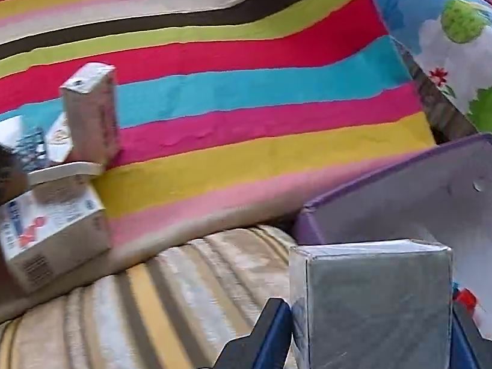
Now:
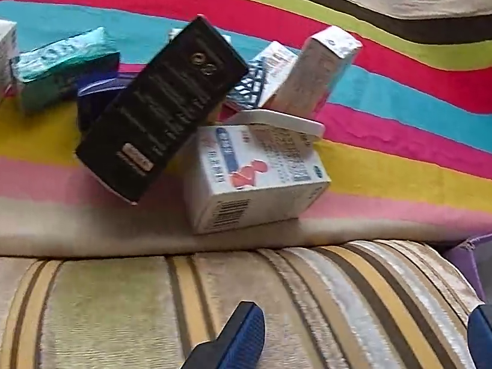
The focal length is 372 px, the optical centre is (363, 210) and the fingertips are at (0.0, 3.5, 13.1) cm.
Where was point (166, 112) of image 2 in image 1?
out of view
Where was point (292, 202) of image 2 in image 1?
[87, 238]
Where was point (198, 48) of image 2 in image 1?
out of view
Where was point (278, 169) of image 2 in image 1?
[54, 217]
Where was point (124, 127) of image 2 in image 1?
out of view
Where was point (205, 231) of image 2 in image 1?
[32, 289]
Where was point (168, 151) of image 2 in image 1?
out of view
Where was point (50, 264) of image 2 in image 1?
out of view
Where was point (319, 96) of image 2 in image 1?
[98, 131]
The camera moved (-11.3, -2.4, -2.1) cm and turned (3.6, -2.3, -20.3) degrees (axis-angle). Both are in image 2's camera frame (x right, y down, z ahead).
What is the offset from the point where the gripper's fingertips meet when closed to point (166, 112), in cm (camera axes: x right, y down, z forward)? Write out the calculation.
Same point in image 1: out of view, so can't triangulate
Depth ≈ 14.0 cm
Right of the camera ≈ -8.5 cm
Down from the camera ≈ -4.2 cm
Offset = (right, down, depth) − fingertips = (-8.5, -4.2, 14.0) − (0.0, 3.5, 13.1) = (-8.5, -7.7, 0.9) cm
Between the fingers? no
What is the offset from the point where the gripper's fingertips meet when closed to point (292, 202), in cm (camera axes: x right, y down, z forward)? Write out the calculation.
Same point in image 1: (87, 238)
Lens distortion: too large to triangulate
Depth ≈ 19.6 cm
Right of the camera = (x − centre x) × depth ÷ focal length = (292 − 363) × 19.6 ÷ 372 = -3.7 cm
Down from the camera = (y − centre y) × depth ÷ focal length = (202 − 210) × 19.6 ÷ 372 = -0.4 cm
Offset = (right, down, depth) − fingertips = (-3.7, -0.4, 19.6) − (0.0, 3.5, 13.1) = (-3.7, -3.9, 6.5) cm
Between the fingers? no
